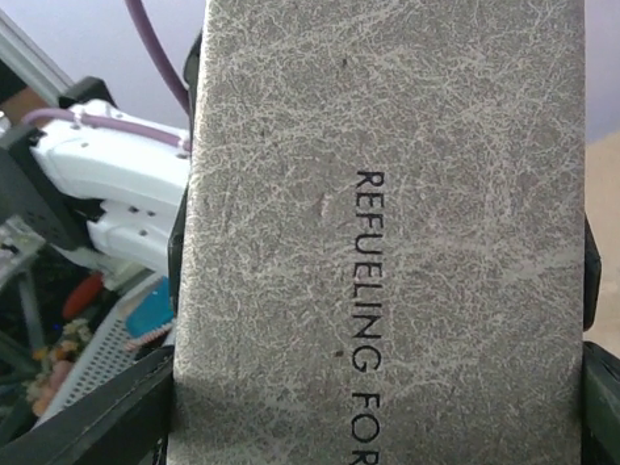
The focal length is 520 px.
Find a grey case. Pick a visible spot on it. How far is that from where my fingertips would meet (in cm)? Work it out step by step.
Where the fingertips would meet: pixel (376, 371), depth: about 9.6 cm
Grey case: pixel (377, 356), depth: about 7.7 cm
Ahead = object depth - fingertip depth = 7.7 - 9.6 = -1.9 cm
Right of the fingertips: about 0.0 cm
Down from the fingertips: about -0.9 cm
Distance = sqrt(ahead^2 + right^2 + down^2) = sqrt((-1.9)^2 + 0.0^2 + (-0.9)^2) = 2.1 cm
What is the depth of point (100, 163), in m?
0.341
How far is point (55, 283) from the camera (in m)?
3.062
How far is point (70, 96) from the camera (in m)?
0.381
